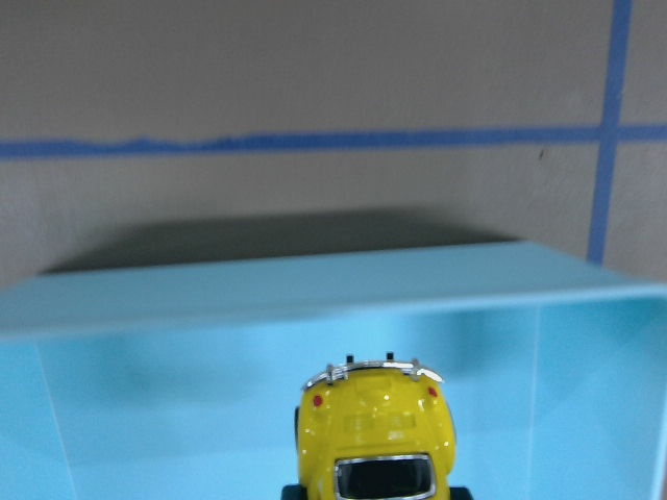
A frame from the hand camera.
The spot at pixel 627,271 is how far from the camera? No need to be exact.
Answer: 12 in.
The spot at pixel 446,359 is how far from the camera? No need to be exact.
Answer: 12 in.
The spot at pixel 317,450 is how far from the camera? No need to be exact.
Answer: 6 in.
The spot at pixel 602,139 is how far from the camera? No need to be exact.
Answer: 11 in.
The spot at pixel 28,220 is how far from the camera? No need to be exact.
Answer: 10 in.
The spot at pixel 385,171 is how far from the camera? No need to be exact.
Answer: 11 in.
